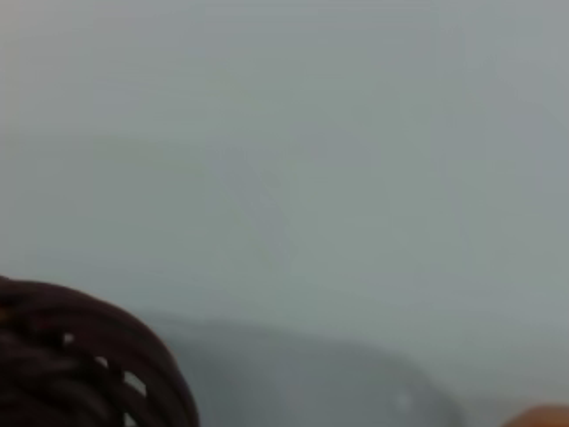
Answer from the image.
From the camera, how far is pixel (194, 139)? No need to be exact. 33 centimetres
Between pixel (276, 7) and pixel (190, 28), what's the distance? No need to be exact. 3 centimetres
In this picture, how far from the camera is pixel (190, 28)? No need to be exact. 36 centimetres
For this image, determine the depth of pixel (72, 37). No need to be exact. 38 centimetres
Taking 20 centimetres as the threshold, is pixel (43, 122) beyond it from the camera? yes
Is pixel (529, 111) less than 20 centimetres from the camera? no
